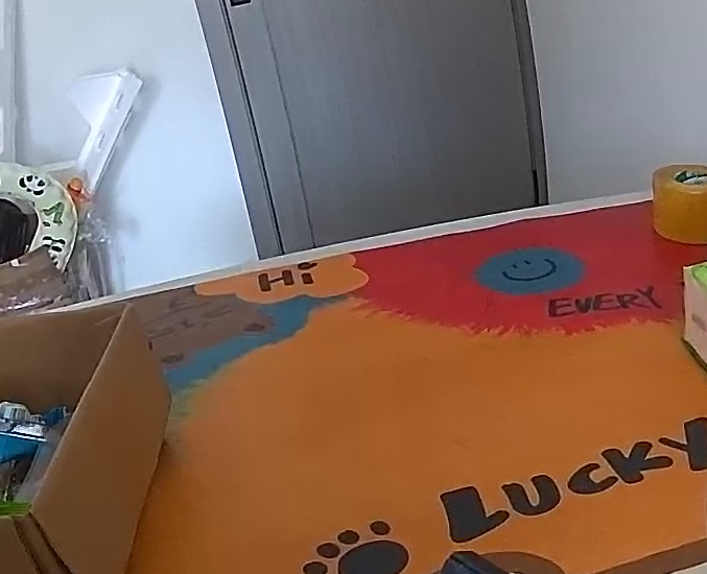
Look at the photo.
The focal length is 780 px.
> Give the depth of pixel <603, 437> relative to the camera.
About 44.1 cm
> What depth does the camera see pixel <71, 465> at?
About 33.5 cm
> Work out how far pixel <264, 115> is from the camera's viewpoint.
About 203.4 cm
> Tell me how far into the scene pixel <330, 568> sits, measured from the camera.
About 37.8 cm
